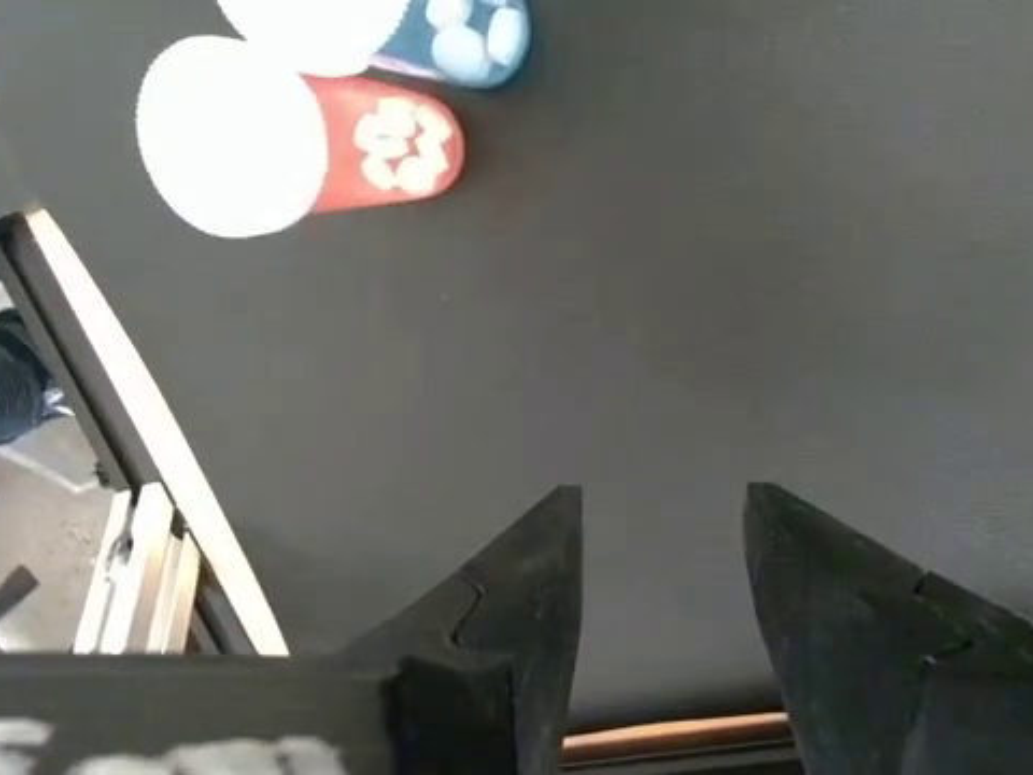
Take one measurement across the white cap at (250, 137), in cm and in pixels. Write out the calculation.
Physical size ≈ 2.7 cm
Edges: (138, 137), (326, 137)
Size in pixels = 326 - 138 = 188 px
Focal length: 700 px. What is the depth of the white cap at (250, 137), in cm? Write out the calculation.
Distance = focal length × physical size / size in pixels = 700 × 2.7 / 188 = 10.1 cm
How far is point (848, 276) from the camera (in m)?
0.143
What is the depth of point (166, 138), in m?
0.099
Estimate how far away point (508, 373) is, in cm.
16.7
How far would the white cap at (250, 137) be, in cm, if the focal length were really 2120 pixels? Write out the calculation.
Distance = focal length × physical size / size in pixels = 2120 × 2.7 / 188 = 30.4 cm
